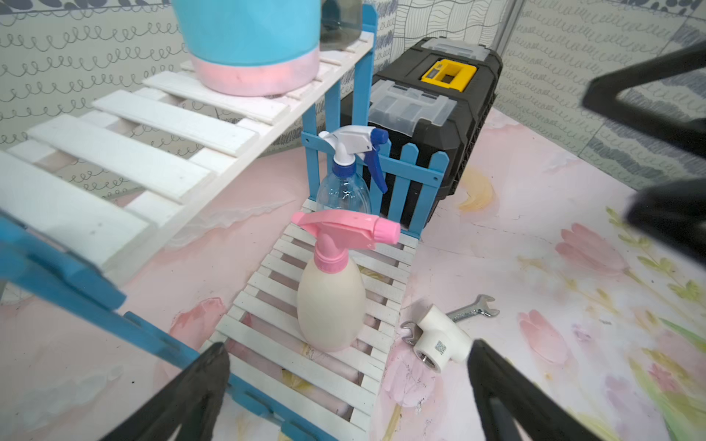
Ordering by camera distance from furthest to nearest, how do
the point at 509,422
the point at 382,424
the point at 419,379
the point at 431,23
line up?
the point at 431,23 > the point at 419,379 > the point at 382,424 > the point at 509,422

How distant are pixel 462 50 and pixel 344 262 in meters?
0.528

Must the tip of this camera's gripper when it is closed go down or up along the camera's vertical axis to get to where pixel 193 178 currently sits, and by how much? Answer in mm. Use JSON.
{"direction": "up", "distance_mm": 65}

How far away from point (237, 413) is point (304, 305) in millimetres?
147

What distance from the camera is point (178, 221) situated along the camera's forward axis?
99 millimetres

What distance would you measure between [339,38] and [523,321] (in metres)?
0.406

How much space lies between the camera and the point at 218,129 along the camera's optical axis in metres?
0.127

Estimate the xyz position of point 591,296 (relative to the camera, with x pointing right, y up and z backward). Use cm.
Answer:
(37.3, -11.7, -37.9)

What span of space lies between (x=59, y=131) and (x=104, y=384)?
0.315 metres

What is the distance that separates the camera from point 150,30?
377 mm

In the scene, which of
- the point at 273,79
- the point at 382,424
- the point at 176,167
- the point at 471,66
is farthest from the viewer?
the point at 471,66

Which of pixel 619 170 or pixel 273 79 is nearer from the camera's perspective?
pixel 273 79

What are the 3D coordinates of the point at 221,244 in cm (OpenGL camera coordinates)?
(-21.2, -4.7, -41.6)

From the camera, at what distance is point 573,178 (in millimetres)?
558

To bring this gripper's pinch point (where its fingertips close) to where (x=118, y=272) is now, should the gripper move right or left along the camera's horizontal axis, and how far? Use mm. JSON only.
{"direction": "left", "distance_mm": 78}

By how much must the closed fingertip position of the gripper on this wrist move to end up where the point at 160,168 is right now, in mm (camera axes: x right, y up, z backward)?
(-81, 69, -12)

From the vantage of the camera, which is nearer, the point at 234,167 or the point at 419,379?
the point at 234,167

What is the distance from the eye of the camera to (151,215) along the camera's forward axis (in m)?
0.094

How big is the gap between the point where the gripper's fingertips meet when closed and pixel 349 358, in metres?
0.231

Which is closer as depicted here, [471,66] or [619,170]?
[471,66]

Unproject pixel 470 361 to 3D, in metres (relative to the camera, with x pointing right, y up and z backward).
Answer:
(0.047, -0.053, -0.095)

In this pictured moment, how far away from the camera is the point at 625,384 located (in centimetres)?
30.6

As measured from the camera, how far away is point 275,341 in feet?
1.003

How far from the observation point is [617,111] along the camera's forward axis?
13.9 cm

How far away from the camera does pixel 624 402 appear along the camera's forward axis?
0.295 m

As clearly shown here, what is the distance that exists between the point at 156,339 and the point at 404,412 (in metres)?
0.278

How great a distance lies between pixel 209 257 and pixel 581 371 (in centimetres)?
54.2
